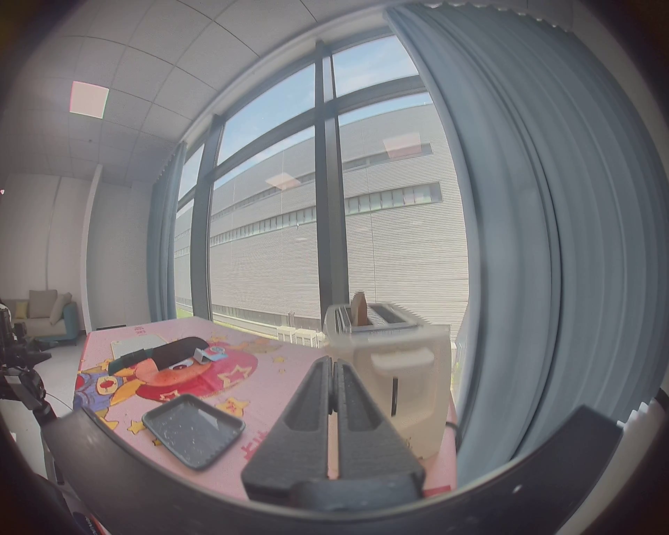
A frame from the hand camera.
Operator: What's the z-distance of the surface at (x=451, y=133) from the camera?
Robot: 0.461 m.
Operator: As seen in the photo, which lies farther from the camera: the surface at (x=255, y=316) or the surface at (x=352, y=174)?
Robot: The more distant is the surface at (x=255, y=316).
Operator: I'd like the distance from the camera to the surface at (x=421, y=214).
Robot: Close to 0.723 m.
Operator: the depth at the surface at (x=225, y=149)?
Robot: Approximately 1.542 m.
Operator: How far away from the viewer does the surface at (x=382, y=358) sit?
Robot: Around 0.137 m.
